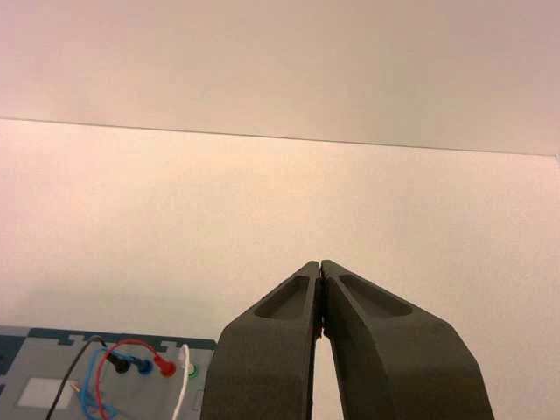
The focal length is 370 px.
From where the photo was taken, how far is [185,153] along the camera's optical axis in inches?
27.10

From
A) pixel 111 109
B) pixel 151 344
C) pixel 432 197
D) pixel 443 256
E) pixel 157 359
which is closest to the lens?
pixel 157 359

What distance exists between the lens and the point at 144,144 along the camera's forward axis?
2.355 ft

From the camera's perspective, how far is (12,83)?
731 millimetres

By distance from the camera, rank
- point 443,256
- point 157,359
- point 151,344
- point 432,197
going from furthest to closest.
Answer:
point 432,197
point 443,256
point 151,344
point 157,359

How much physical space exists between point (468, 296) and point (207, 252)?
0.357 meters

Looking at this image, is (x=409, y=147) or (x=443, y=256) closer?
(x=443, y=256)

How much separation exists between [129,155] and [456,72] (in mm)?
571

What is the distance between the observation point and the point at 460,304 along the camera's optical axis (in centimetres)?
45.4

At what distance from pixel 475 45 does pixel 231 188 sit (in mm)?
415

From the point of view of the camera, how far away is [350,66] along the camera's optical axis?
55.2 cm

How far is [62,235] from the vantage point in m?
0.594

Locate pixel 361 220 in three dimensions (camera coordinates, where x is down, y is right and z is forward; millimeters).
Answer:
(15, 123, 552)

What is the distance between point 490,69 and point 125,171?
609mm

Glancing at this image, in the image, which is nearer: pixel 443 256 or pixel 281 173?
pixel 443 256

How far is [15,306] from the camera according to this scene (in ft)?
1.715

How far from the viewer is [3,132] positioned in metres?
0.788

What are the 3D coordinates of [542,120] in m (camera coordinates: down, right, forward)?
(-0.138, 0.403, 0.545)

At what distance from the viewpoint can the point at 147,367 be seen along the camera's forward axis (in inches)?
14.18

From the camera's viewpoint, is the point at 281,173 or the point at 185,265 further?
the point at 281,173

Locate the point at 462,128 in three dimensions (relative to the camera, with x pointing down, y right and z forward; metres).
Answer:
(-0.134, 0.298, 0.588)

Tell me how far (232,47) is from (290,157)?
20.0 centimetres

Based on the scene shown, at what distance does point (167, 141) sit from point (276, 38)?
29.7 centimetres
